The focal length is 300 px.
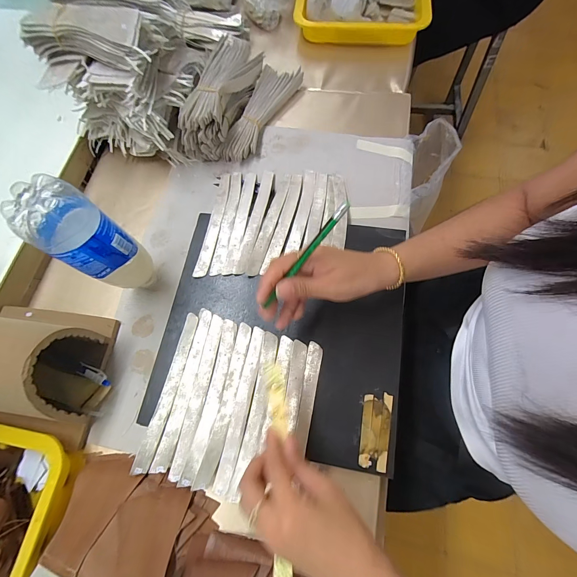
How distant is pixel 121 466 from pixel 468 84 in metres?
1.723

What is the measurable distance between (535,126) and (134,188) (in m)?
1.708

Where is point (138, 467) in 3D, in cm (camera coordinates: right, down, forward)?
(-17.4, 20.9, 35.2)

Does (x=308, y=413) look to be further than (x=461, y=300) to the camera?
No

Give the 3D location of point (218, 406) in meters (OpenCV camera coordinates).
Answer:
(-0.084, 0.141, 0.364)

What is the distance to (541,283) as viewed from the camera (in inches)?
8.44

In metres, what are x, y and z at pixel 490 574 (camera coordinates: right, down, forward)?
(0.587, 0.829, 0.880)

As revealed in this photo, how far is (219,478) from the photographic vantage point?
349 millimetres

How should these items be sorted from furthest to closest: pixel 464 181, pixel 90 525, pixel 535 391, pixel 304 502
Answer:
pixel 464 181, pixel 90 525, pixel 304 502, pixel 535 391

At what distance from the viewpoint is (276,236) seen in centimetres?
43.1

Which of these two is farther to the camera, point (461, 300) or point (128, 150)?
point (128, 150)

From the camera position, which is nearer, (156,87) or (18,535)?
(18,535)

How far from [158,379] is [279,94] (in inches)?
19.80

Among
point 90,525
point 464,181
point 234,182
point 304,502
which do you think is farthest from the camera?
point 464,181

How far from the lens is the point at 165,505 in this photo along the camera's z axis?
342mm

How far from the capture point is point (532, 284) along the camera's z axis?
0.722ft

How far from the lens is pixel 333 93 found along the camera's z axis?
556mm

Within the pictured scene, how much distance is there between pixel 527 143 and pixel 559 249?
157.6 cm

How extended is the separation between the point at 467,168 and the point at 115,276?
149.4 centimetres

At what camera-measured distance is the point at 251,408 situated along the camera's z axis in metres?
0.362

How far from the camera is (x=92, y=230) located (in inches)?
11.82

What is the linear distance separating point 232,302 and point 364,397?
0.674ft

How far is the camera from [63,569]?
0.300 meters
